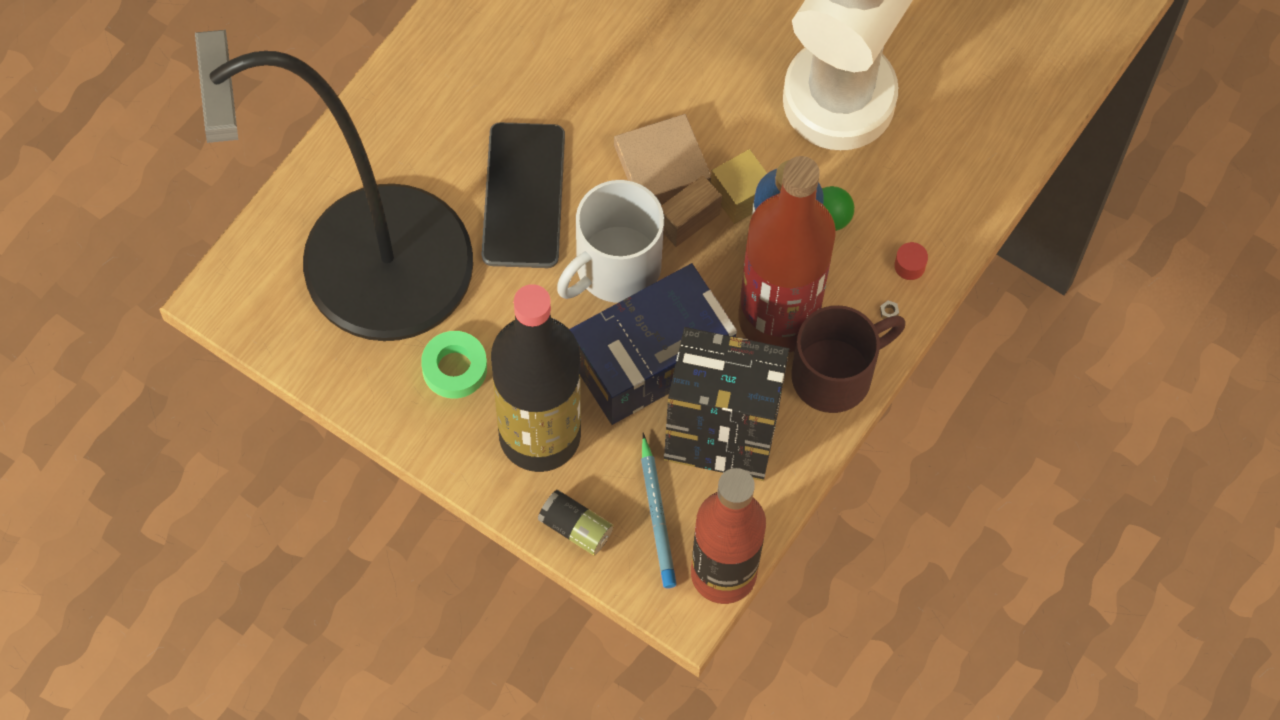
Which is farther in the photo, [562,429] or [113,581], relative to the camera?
[113,581]

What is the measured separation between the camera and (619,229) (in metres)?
2.466

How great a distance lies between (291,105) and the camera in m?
3.353

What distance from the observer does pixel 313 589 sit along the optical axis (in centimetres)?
310.4

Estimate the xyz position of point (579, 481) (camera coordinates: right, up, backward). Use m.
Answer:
(-0.055, -0.111, -2.372)

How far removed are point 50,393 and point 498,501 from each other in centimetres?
102.7

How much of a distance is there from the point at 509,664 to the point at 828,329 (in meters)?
0.841

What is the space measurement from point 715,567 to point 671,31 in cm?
59.4

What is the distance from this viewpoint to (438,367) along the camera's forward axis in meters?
2.413

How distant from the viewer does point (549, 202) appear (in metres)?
2.471

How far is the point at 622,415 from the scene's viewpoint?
2386mm

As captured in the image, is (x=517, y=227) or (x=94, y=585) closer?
(x=517, y=227)

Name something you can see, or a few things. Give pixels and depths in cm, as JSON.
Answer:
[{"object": "battery", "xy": [575, 522], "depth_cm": 232.3}, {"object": "box", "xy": [662, 157], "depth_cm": 247.7}]

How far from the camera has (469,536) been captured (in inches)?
123.31

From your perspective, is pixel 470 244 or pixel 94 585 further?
pixel 94 585

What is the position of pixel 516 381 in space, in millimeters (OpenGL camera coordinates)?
(-104, -18, -2195)

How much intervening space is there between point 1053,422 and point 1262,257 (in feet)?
1.179

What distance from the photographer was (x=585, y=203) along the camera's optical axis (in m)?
2.380
